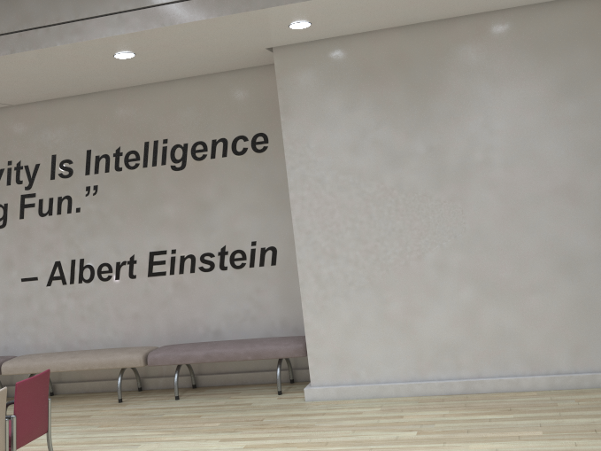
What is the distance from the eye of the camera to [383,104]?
24.6 feet

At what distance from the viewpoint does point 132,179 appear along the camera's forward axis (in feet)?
29.9

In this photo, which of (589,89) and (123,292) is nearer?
(589,89)

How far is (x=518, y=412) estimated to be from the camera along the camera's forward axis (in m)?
6.62

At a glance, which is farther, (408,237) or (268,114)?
(268,114)

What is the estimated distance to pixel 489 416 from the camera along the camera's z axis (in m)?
6.59

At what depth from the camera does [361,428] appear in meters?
6.68

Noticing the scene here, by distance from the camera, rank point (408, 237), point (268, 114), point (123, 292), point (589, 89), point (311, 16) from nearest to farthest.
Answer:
point (311, 16) → point (589, 89) → point (408, 237) → point (268, 114) → point (123, 292)

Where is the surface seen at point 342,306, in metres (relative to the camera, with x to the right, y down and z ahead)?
(0.41, 0.79, 7.70)

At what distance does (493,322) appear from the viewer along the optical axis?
7.34 metres

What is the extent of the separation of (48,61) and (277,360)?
3969mm

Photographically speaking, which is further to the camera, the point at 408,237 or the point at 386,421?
the point at 408,237

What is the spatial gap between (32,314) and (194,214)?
246 centimetres

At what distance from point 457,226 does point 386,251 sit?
71 centimetres

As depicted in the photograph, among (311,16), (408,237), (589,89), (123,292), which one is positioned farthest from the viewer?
(123,292)

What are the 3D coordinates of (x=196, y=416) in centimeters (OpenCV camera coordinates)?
(-102, 188, 769)

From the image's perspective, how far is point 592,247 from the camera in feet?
23.2

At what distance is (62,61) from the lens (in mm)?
7251

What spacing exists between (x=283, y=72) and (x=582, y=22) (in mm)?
2786

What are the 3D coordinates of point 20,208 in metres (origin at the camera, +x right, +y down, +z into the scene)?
(-3.38, -0.20, 9.52)

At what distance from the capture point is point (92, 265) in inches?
367

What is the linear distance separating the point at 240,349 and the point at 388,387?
5.52 feet

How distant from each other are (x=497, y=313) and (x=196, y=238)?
352cm
